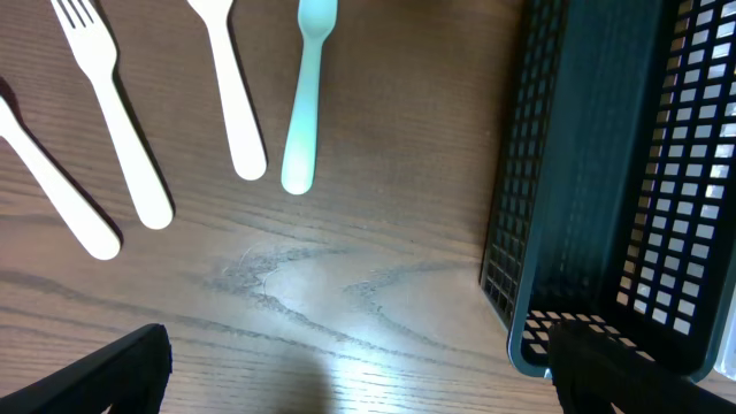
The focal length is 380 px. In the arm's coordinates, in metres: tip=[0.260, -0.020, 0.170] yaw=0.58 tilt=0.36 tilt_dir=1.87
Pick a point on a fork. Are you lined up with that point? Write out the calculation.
Fork: pixel (83, 24)
Going straight down, the gripper lands at: (344, 225)
Gap right in the picture ≈ -0.169 m
Gap up in the picture ≈ 0.133 m
Picture right, in the arm's axes = (cos(yaw), sin(yaw)) = (cos(0.58), sin(0.58)) = (0.836, 0.548)
Picture up, in the arm's axes = (-sin(yaw), cos(yaw)) = (-0.548, 0.836)
Move = gap right · picture right + gap up · picture up = -0.169 · (0.836, 0.548) + 0.133 · (-0.548, 0.836) = (-0.214, 0.019) m
Goal = tip + move = (0.260, -0.020) + (-0.214, 0.019) = (0.046, -0.001) m
Distance to move = √((-0.214)² + 0.019²) = 0.215 m
Lined up (within 0.02 m)? 0.215 ≥ 0.02, so no
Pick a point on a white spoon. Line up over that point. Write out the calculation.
White spoon: pixel (90, 229)
Going straight down, the gripper lands at: (344, 225)
Gap right in the picture ≈ -0.178 m
Gap up in the picture ≈ -0.001 m
Picture right, in the arm's axes = (cos(yaw), sin(yaw)) = (cos(0.58), sin(0.58)) = (0.836, 0.548)
Picture up, in the arm's axes = (-sin(yaw), cos(yaw)) = (-0.548, 0.836)
Move = gap right · picture right + gap up · picture up = -0.178 · (0.836, 0.548) + (-0.001) · (-0.548, 0.836) = (-0.148, -0.098) m
Goal = tip + move = (0.260, -0.020) + (-0.148, -0.098) = (0.112, -0.118) m
Distance to move = √((-0.148)² + (-0.098)²) = 0.178 m
Already lined up (within 0.02 m)? 0.178 ≥ 0.02, so no
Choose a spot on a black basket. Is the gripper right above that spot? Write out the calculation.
Black basket: pixel (610, 253)
Going straight down, the gripper lands at: (344, 225)
Gap right in the picture ≈ 0.208 m
Gap up in the picture ≈ -0.023 m
Picture right, in the arm's axes = (cos(yaw), sin(yaw)) = (cos(0.58), sin(0.58)) = (0.836, 0.548)
Picture up, in the arm's axes = (-sin(yaw), cos(yaw)) = (-0.548, 0.836)
Move = gap right · picture right + gap up · picture up = 0.208 · (0.836, 0.548) + (-0.023) · (-0.548, 0.836) = (0.186, 0.095) m
Goal = tip + move = (0.260, -0.020) + (0.186, 0.095) = (0.446, 0.075) m
Distance to move = √(0.186² + 0.095²) = 0.209 m
Lined up (within 0.02 m)? 0.209 ≥ 0.02, so no
